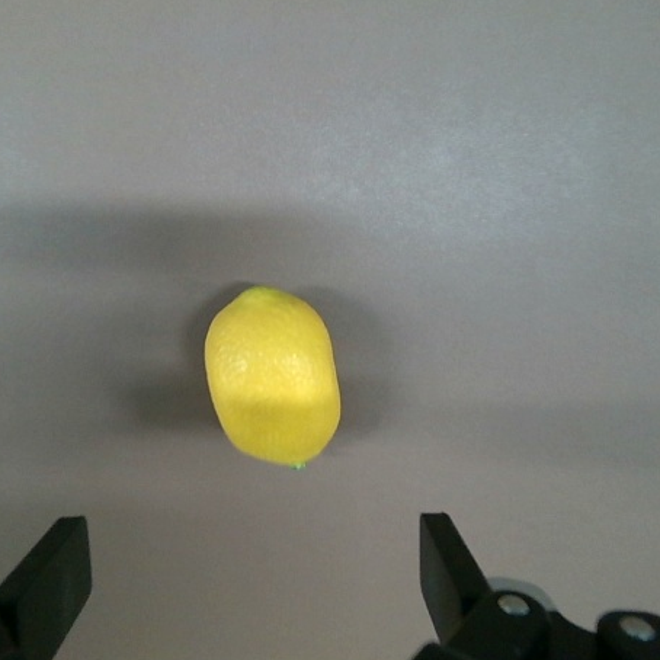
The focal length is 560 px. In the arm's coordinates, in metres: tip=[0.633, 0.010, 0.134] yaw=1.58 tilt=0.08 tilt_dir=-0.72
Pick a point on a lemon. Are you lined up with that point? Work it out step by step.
Lemon: at (272, 375)
Where the gripper would land: (277, 419)
Gap right in the picture ~ -0.002 m
Gap up in the picture ~ 0.020 m
Picture right, in the arm's axes = (cos(yaw), sin(yaw)) = (cos(1.58), sin(1.58)) = (-0.009, 1.000)
Picture up, in the arm's axes = (-sin(yaw), cos(yaw)) = (-1.000, -0.009)
Move = gap right * picture right + gap up * picture up = -0.002 * (-0.009, 1.000) + 0.020 * (-1.000, -0.009) = (-0.020, -0.002) m
New position = tip + move = (0.633, 0.010) + (-0.020, -0.002) = (0.613, 0.008) m
Length of the move = sqrt((-0.020)**2 + (-0.002)**2) = 0.02010 m
Lined up (within 0.02 m)? 0.02010 >= 0.02, so no
